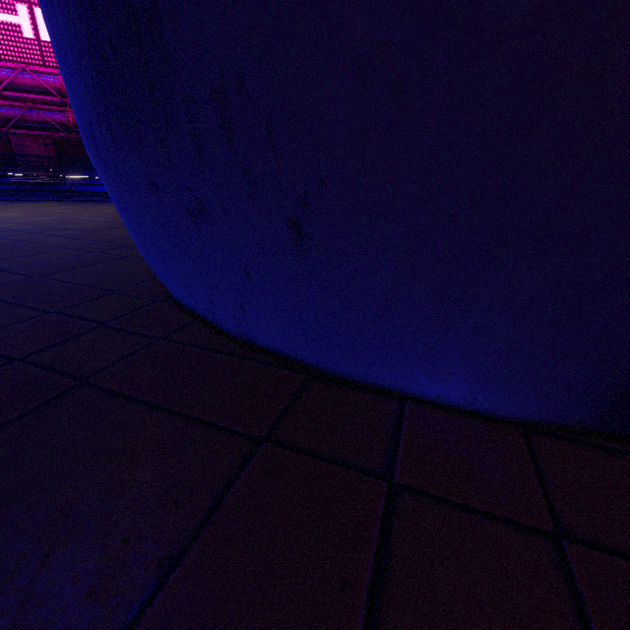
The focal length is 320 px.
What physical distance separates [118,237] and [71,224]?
5.44 ft

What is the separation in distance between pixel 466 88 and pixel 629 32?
256 millimetres

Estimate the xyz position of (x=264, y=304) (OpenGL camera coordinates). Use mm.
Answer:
(-219, 45, -1361)

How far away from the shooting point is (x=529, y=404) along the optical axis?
44.1 inches

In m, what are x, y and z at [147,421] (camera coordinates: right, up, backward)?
(-0.62, -0.40, -1.17)

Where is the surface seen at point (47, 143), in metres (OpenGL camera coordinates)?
(-24.59, 15.81, -28.98)

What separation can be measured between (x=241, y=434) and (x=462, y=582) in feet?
2.45

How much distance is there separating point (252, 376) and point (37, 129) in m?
38.9

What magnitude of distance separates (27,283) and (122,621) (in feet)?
9.28

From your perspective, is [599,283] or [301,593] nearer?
[301,593]

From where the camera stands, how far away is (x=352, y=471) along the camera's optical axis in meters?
1.00

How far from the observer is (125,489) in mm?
913

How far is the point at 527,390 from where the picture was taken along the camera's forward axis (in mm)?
1056

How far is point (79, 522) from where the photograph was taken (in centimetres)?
82

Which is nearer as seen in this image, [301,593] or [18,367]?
[301,593]

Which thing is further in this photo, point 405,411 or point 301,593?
point 405,411

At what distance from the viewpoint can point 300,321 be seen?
129cm

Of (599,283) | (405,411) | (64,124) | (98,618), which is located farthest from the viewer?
(64,124)

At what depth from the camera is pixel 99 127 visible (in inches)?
56.9

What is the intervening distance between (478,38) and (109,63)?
1249 mm

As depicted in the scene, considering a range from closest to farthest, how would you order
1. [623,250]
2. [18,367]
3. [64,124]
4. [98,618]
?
[98,618], [623,250], [18,367], [64,124]

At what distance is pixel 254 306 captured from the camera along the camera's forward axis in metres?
1.41

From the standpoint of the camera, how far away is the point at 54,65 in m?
26.4
